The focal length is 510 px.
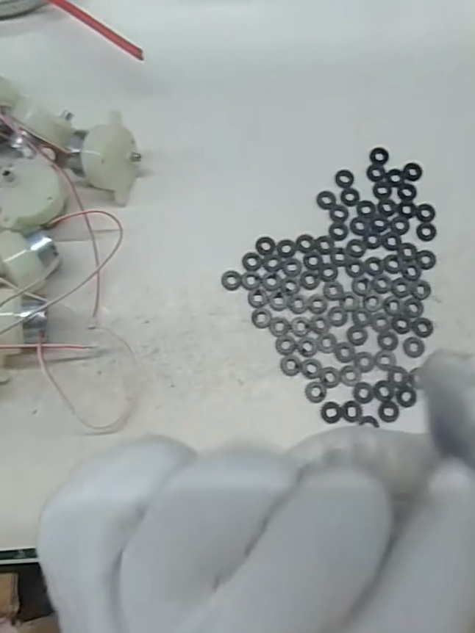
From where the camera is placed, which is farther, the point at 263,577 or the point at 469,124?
the point at 469,124

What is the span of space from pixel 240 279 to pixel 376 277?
0.233ft

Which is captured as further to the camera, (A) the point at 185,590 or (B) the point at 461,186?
(B) the point at 461,186

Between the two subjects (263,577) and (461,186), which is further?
(461,186)

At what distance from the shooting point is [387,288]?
26.5cm

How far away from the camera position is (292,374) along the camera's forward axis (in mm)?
256

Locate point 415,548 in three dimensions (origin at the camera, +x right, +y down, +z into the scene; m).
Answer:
(0.039, 0.052, 0.113)

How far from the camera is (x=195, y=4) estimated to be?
30.0cm

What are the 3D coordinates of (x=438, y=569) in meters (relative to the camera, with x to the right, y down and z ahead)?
(0.044, 0.055, 0.111)

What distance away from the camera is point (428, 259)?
26.8 centimetres

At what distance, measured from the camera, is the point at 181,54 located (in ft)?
0.963

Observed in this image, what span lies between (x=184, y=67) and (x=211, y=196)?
0.265 ft

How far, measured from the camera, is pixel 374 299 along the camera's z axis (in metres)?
0.264

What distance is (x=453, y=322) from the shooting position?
0.857ft

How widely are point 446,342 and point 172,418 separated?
0.144m

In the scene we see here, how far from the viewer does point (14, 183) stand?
0.826ft

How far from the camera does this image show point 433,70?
11.45 inches

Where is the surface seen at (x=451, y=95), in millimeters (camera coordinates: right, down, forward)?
(122, -126, 288)

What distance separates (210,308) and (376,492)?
157 mm

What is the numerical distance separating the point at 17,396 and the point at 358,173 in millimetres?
215

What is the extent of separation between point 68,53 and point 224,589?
0.298 metres
